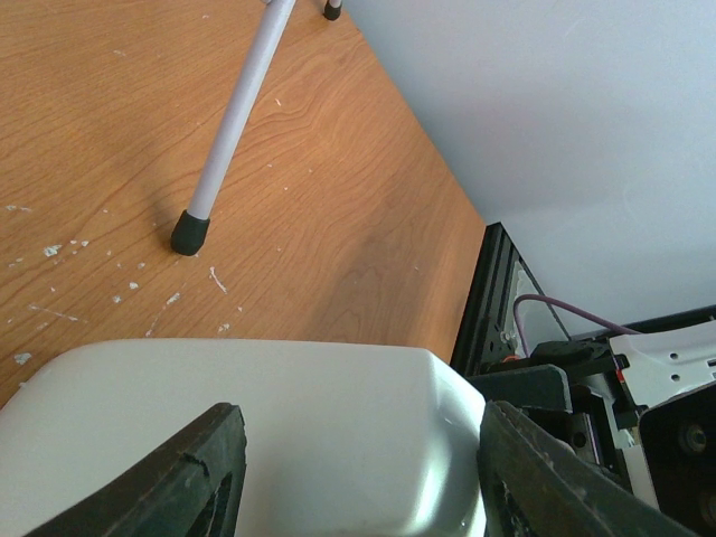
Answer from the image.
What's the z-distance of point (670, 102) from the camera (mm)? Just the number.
538
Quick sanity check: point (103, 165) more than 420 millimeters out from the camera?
No.
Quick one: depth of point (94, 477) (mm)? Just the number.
126
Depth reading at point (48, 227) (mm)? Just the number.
227
